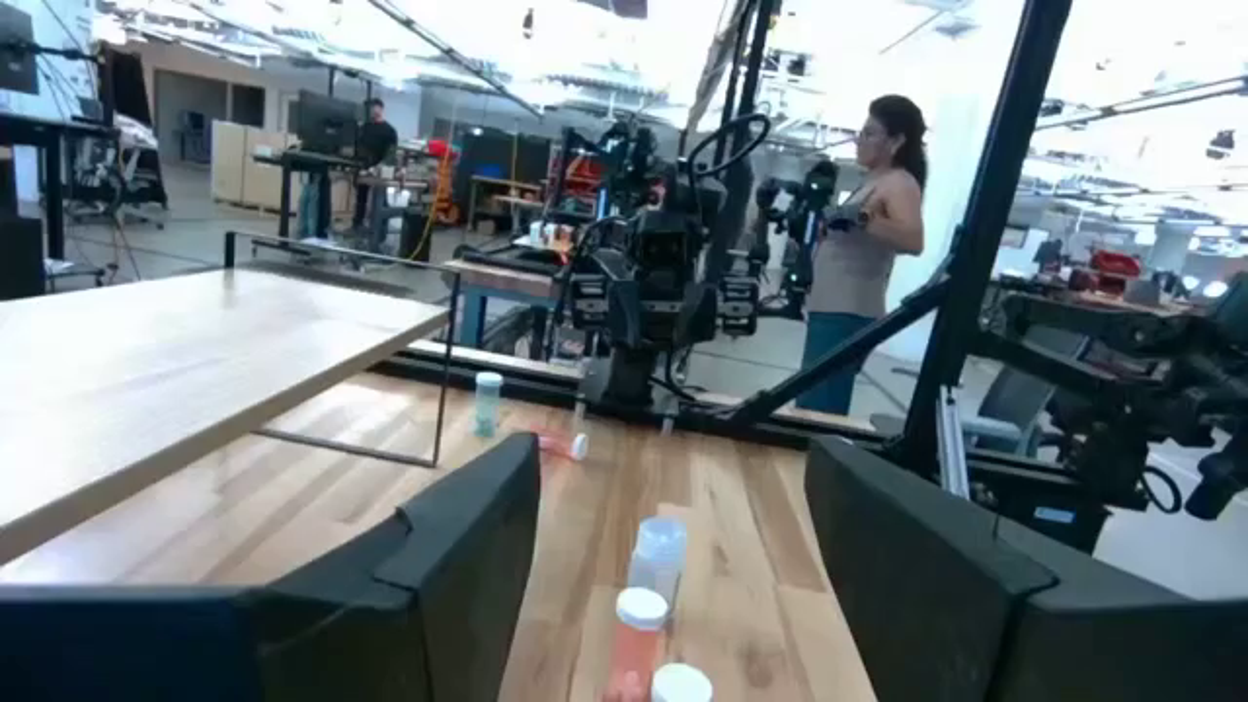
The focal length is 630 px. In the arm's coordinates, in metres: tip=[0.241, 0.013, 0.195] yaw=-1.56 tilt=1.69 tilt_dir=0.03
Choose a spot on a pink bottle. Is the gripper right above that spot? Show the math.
Pink bottle: at (638, 603)
Going straight down, the gripper lands: below the image
Gap right in the image: about 0.020 m
Gap up in the image: about 0.185 m
Image right, in the arm's axes = (cos(yaw), sin(yaw)) = (cos(-1.56), sin(-1.56)) = (0.011, -1.000)
Image up, in the arm's axes = (-sin(yaw), cos(yaw)) = (1.000, 0.011)
Move = gap right * image right + gap up * image up = 0.020 * (0.011, -1.000) + 0.185 * (1.000, 0.011) = (0.185, -0.018) m
Goal = tip + move = (0.241, 0.013) + (0.185, -0.018) = (0.426, -0.005) m
Distance to move = sqrt(0.185^2 + (-0.018)^2) = 0.186 m
Lined up (within 0.02 m)? 0.186 >= 0.02, so no
